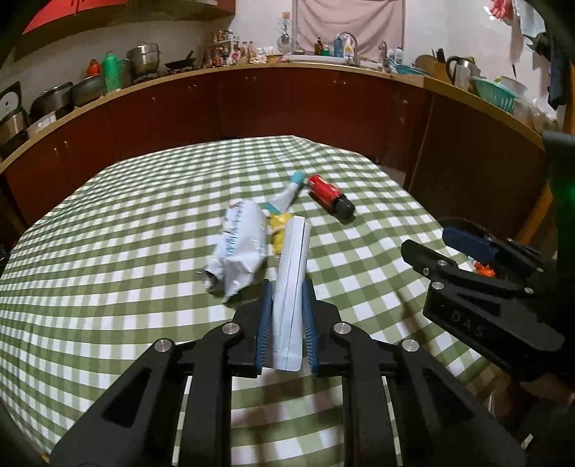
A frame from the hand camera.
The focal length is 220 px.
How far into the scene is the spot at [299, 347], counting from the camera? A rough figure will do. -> The camera is 0.10m from the spot at [299, 347].
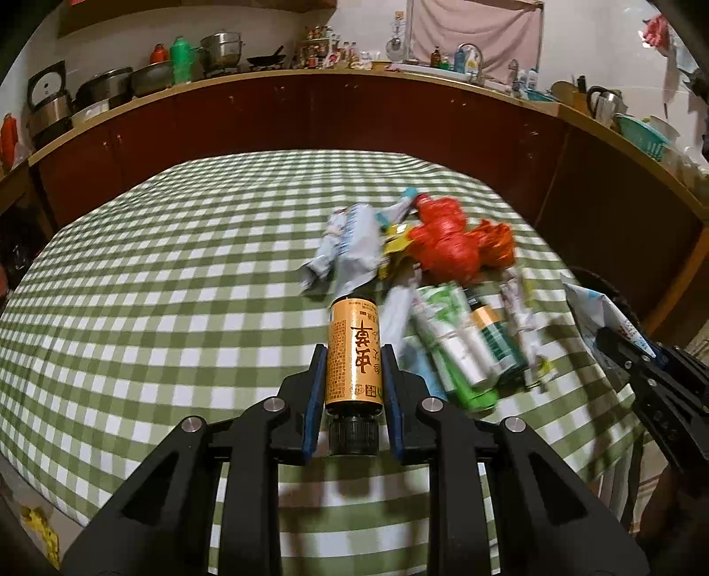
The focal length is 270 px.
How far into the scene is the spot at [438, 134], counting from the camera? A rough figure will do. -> The camera is 1.48m from the spot at [438, 134].
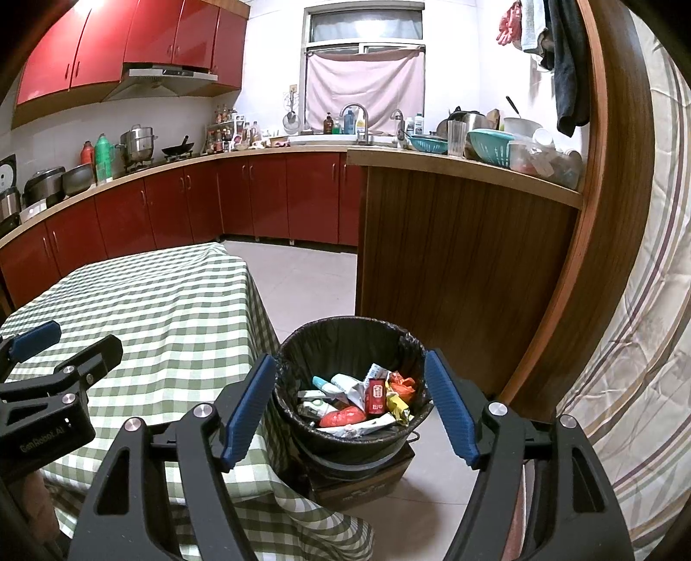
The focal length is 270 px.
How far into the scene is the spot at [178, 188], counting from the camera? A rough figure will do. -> The camera is 1.45m from the spot at [178, 188].
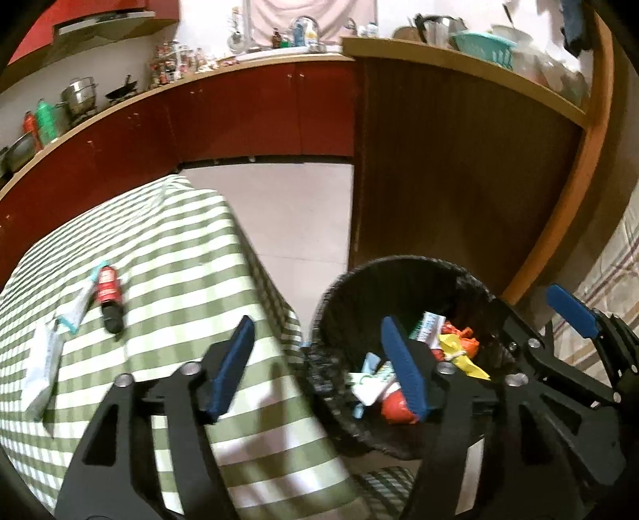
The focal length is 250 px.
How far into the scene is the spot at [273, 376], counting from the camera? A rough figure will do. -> The camera is 0.13m from the spot at [273, 376].
